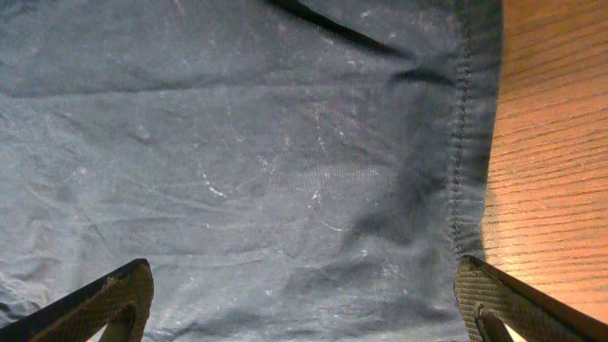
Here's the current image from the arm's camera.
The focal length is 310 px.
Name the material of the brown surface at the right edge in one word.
Wood

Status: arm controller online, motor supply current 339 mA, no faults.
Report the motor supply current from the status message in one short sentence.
The motor supply current is 339 mA.

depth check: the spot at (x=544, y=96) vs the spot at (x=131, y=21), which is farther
spot at (x=131, y=21)

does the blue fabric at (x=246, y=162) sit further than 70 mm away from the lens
yes

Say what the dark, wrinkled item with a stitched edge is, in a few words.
A piece of fabric

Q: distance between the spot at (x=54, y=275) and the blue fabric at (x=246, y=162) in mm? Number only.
257

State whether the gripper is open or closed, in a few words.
It is open.

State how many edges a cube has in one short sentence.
A cube has 12 edges.

